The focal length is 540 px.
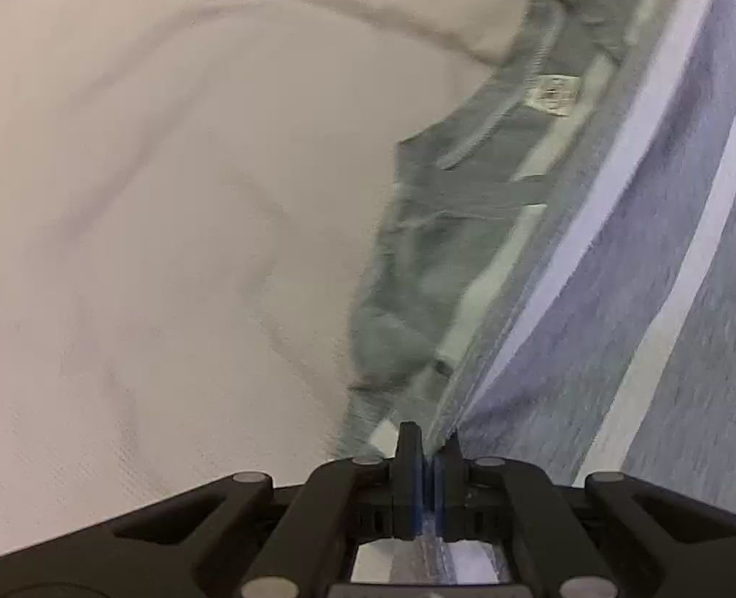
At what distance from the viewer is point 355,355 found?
23.7 cm

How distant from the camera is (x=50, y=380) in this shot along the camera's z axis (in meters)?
0.29

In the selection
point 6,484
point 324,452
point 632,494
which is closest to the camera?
point 632,494

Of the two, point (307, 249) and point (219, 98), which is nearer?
point (307, 249)

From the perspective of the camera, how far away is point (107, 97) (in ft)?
1.19

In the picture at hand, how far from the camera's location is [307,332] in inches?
9.85

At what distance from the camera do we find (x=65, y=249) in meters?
0.32

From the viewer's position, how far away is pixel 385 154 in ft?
0.88

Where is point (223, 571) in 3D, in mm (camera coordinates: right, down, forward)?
(-22, 39, 71)

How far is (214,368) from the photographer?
10.16 inches

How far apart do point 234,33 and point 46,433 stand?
28.5 cm

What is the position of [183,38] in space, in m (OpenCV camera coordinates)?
(-0.142, -0.192, 0.360)

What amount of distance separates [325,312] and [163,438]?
104mm

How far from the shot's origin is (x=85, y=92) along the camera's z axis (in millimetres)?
379

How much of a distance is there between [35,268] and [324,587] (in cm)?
34.9

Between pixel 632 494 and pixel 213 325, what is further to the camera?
pixel 213 325

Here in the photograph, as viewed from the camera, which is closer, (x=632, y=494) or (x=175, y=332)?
(x=632, y=494)

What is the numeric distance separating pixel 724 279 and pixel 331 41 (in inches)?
10.10

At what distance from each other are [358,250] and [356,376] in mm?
60

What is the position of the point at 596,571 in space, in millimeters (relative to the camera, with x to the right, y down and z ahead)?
(29, 36, 60)

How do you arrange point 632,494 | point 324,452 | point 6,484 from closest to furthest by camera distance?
1. point 632,494
2. point 324,452
3. point 6,484

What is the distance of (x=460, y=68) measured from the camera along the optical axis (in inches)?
10.89

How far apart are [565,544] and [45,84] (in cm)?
53.0
